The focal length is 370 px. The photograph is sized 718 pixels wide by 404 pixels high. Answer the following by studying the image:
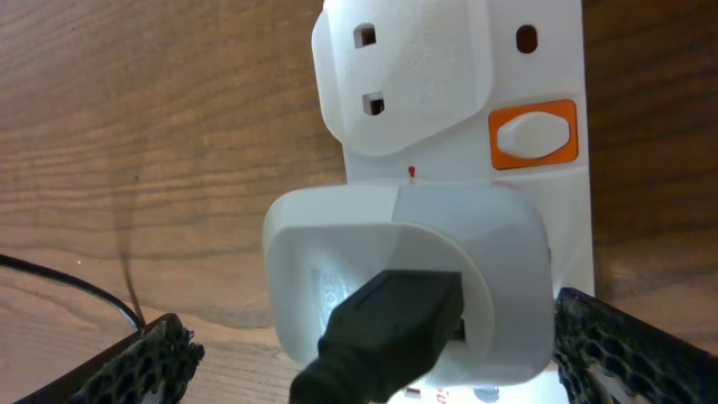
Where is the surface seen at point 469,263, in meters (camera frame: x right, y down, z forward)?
(0.022, 0.012, 0.069)

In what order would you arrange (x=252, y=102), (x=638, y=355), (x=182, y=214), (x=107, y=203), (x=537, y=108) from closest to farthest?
1. (x=638, y=355)
2. (x=537, y=108)
3. (x=252, y=102)
4. (x=182, y=214)
5. (x=107, y=203)

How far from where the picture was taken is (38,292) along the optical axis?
24.3 centimetres

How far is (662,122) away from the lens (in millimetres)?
101

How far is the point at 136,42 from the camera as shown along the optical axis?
0.170 m

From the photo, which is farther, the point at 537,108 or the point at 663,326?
the point at 663,326

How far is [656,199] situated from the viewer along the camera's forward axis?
10.5cm

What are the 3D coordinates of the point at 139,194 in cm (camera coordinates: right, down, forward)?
(-11.2, -0.3, 18.8)

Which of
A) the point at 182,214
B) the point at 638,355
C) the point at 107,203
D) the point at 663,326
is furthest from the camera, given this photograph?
the point at 107,203

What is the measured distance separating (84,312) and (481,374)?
0.252 m

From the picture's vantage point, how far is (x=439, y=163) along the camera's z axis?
0.097m

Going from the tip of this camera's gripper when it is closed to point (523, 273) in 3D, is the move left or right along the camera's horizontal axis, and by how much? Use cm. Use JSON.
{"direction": "right", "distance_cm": 3.3}

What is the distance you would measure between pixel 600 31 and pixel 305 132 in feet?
0.334

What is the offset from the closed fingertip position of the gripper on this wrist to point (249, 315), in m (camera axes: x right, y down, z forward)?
(-0.051, 0.021, 0.080)

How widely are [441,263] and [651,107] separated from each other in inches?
3.27

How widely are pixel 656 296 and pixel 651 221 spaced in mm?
25

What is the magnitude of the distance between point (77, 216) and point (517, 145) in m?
0.238

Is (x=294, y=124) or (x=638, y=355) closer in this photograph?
(x=638, y=355)

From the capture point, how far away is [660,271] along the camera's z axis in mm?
109

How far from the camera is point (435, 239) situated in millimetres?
71

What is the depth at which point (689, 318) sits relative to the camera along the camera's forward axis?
109 mm

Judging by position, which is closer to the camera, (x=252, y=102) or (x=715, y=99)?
(x=715, y=99)

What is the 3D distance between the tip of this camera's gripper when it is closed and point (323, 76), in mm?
72

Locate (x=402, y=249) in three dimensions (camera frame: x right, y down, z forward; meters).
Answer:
(0.009, 0.010, 0.074)

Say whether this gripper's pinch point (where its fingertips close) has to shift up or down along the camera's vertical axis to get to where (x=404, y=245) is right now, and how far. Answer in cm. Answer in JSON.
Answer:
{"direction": "up", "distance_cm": 2.6}

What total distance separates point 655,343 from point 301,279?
0.071 meters

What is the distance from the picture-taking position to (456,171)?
3.79 inches
